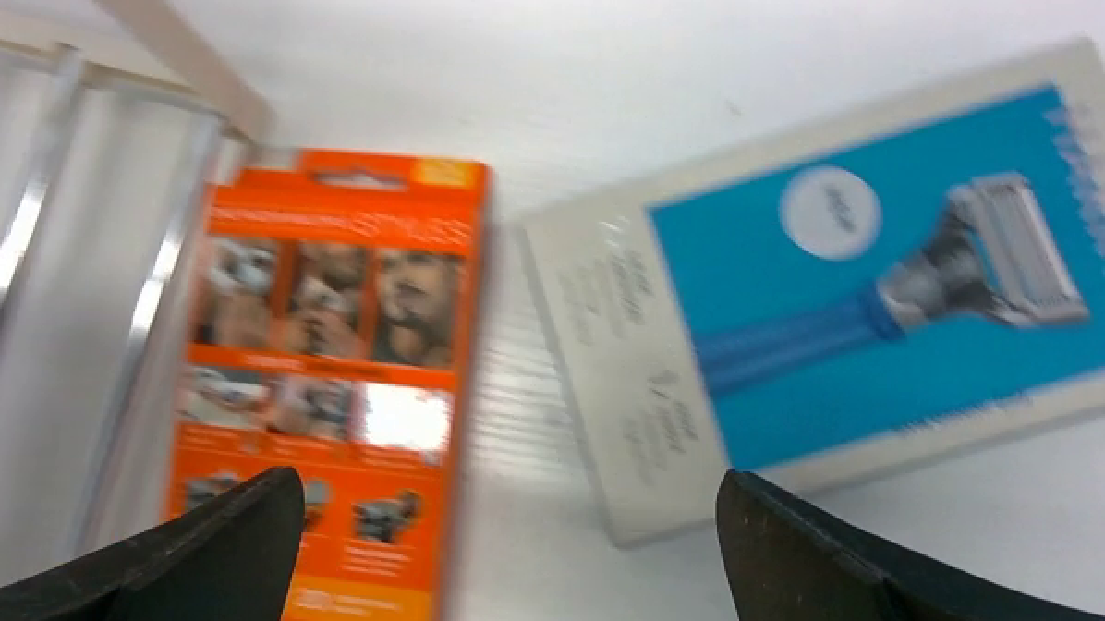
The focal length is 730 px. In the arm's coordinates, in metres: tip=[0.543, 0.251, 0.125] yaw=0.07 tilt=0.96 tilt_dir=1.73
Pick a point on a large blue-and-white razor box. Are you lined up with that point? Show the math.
Large blue-and-white razor box: pixel (847, 294)
Going straight down, the gripper lands at: (539, 460)
Offset right in the picture ≈ 0.098 m
Offset up in the picture ≈ 0.051 m
Picture right, in the arm's axes = (cos(yaw), sin(yaw)) = (cos(0.07), sin(0.07)) = (0.998, 0.070)
Picture up, in the arm's axes = (-sin(yaw), cos(yaw)) = (-0.070, 0.998)
Move = offset right * picture right + offset up * picture up = 0.098 * (0.998, 0.070) + 0.051 * (-0.070, 0.998) = (0.094, 0.058) m
Goal = tip + move = (0.543, 0.251) + (0.094, 0.058) = (0.637, 0.309) m
Distance to move = sqrt(0.094^2 + 0.058^2) = 0.110 m
Lined up (within 0.02 m)? 0.110 >= 0.02, so no
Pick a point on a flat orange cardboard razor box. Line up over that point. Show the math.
Flat orange cardboard razor box: pixel (331, 422)
Going straight down, the gripper lands at: (539, 460)
Offset right in the picture ≈ -0.068 m
Offset up in the picture ≈ 0.013 m
Picture right, in the arm's axes = (cos(yaw), sin(yaw)) = (cos(0.07), sin(0.07)) = (0.998, 0.070)
Picture up, in the arm's axes = (-sin(yaw), cos(yaw)) = (-0.070, 0.998)
Move = offset right * picture right + offset up * picture up = -0.068 * (0.998, 0.070) + 0.013 * (-0.070, 0.998) = (-0.069, 0.008) m
Goal = tip + move = (0.543, 0.251) + (-0.069, 0.008) = (0.474, 0.259) m
Distance to move = sqrt((-0.069)^2 + 0.008^2) = 0.069 m
Lined up to begin with (within 0.02 m)? 0.069 >= 0.02, so no
